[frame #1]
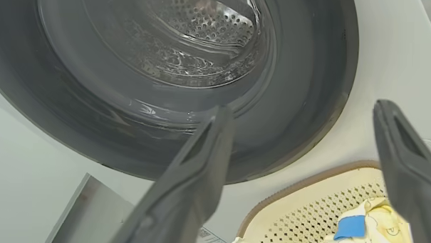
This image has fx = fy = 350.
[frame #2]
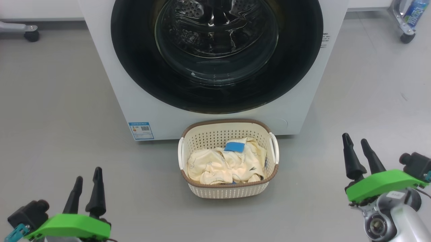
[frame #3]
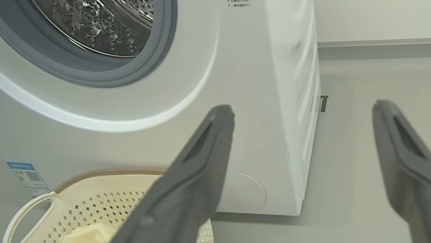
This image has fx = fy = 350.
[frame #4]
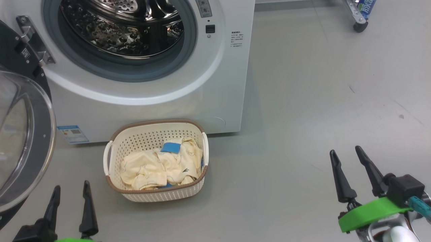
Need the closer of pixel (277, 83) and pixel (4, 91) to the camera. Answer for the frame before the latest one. Pixel (277, 83) is nearer.
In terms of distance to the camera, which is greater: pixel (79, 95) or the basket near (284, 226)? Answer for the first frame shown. The basket near (284, 226) is farther.
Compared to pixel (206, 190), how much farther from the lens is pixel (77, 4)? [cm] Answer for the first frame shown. 38 centimetres more distance.
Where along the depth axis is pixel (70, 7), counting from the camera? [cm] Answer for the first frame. Pixel (70, 7) sits about 47 centimetres away.
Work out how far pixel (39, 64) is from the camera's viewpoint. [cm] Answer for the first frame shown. 50 centimetres, roughly.
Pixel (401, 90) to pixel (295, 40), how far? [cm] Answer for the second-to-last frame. Approximately 49 centimetres.
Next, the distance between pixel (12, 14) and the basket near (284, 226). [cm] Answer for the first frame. Close to 49 centimetres.
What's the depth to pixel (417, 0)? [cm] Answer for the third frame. Somewhere near 89 centimetres.
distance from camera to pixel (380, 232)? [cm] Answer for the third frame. Roughly 60 centimetres.
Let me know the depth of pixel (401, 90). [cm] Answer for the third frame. About 89 centimetres.
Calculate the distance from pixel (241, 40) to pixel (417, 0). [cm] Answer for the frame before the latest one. Around 74 centimetres, point to point.
